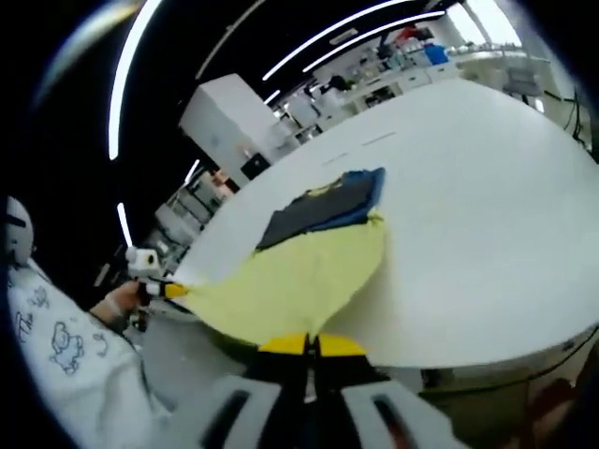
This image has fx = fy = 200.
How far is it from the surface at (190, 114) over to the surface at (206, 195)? 3.36 m.
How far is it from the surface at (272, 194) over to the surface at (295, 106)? 2.12 m.
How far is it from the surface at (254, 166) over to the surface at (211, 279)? 2.46 m.
